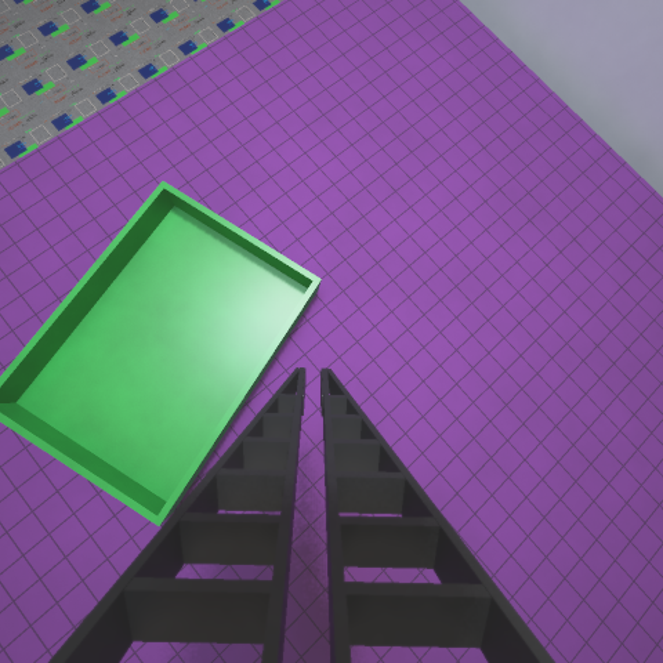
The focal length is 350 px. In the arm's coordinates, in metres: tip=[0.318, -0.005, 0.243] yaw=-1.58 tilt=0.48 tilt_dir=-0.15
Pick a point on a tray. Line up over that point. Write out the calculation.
Tray: at (154, 352)
Going straight down, the gripper lands at: (301, 386)
Error right in the picture ≈ -0.127 m
Error up in the picture ≈ 0.026 m
Picture right, in the arm's axes = (cos(yaw), sin(yaw)) = (cos(-1.58), sin(-1.58)) = (-0.009, -1.000)
Picture up, in the arm's axes = (-sin(yaw), cos(yaw)) = (1.000, -0.009)
Move = error right × picture right + error up × picture up = -0.127 × (-0.009, -1.000) + 0.026 × (1.000, -0.009) = (0.027, 0.127) m
Target = tip + move = (0.318, -0.005) + (0.027, 0.127) = (0.345, 0.122) m
Length of the move = √(0.027² + 0.127²) = 0.130 m
Lined up before moving (within 0.02 m)? 0.130 ≥ 0.02, so no
